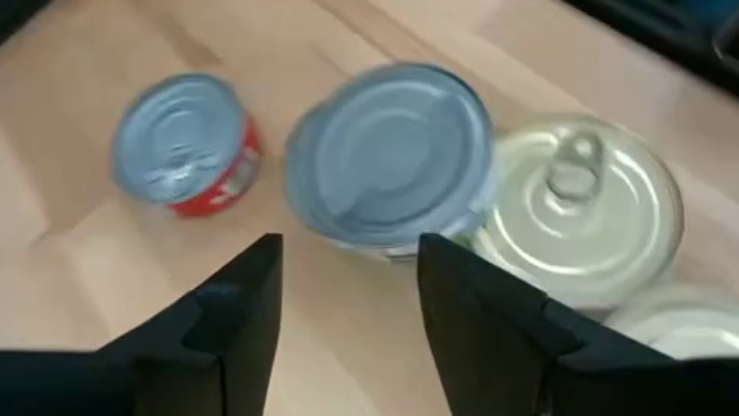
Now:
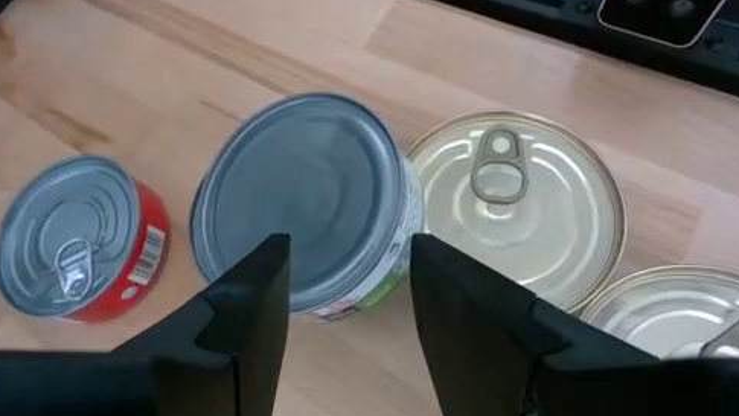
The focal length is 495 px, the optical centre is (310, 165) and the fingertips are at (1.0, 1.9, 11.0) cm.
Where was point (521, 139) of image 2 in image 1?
[605, 147]
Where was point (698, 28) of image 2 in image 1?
out of view
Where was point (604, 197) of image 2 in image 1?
[668, 217]
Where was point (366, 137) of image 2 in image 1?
[465, 116]
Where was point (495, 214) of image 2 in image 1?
[562, 207]
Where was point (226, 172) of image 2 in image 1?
[327, 120]
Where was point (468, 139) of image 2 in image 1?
[554, 135]
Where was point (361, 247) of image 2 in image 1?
[437, 207]
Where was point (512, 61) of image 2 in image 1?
[616, 70]
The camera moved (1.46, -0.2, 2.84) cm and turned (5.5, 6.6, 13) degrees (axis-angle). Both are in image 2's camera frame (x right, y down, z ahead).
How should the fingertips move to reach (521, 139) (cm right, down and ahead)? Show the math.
Same point in image 1: (605, 147)
Lens distortion: small
With the camera's turn undone = (605, 147) rotated by (-5.5, -6.6, -13) degrees = (526, 138)
Disparity in x = 526 − 521 = 5 px, too small to triangulate
Estimated depth ≈ 19.6 cm
Right of the camera = (x − centre x) × depth / focal length = (521 − 310) × 19.6 / 495 = 8.4 cm
Down from the camera = (y − centre y) × depth / focal length = (139 − 165) × 19.6 / 495 = -1.0 cm
From the fingertips = (right, down, depth) − fingertips = (8.4, -1.0, 19.6) − (1.0, 1.9, 11.0) = (7.4, -2.9, 8.6) cm
Would the fingertips close on that exact spot? no
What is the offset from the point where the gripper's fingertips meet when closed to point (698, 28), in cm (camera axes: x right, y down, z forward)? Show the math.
Same point in image 1: out of view, so can't triangulate
Estimated depth ≈ 21.0 cm
Right of the camera ≈ 16.7 cm
Down from the camera ≈ -5.9 cm
From the fingertips = (right, down, depth) − fingertips = (16.7, -5.9, 21.0) − (1.0, 1.9, 11.0) = (15.7, -7.8, 10.0) cm
Would the fingertips close on that exact spot? no
